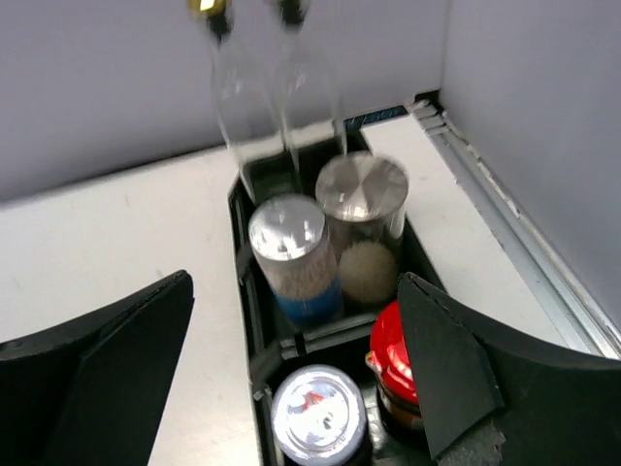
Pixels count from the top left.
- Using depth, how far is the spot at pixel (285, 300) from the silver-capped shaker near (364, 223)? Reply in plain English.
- About 9.3 centimetres, straight-line.
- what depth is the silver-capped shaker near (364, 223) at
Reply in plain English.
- About 27.1 centimetres from the camera.
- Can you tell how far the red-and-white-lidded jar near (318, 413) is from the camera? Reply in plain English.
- Looks like 23.7 centimetres.
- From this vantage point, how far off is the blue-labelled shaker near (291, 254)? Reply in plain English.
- About 26.3 centimetres from the camera.
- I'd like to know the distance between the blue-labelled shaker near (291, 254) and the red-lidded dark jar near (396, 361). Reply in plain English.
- 9.8 centimetres
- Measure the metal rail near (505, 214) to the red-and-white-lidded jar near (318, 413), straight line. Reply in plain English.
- Somewhere around 34.8 centimetres.
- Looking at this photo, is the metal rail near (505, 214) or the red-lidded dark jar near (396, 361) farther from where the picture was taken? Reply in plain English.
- The metal rail.
